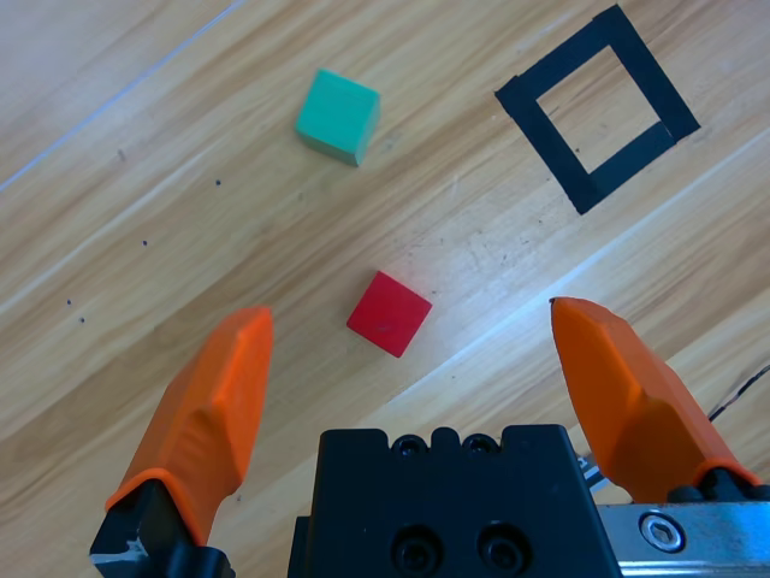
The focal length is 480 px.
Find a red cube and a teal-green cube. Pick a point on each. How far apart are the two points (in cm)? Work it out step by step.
Red cube: at (391, 312), depth: about 29.0 cm
Teal-green cube: at (338, 119), depth: about 28.4 cm
Gap across the image: about 12.0 cm
Depth gap = 29.0 - 28.4 = 0.6 cm
Total distance = sqrt(gap across the image^2 + depth gap^2) = sqrt(12.0^2 + 0.6^2) = 12.0 cm
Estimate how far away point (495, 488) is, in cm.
7.0
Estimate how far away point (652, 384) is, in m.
0.10
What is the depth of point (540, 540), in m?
0.06
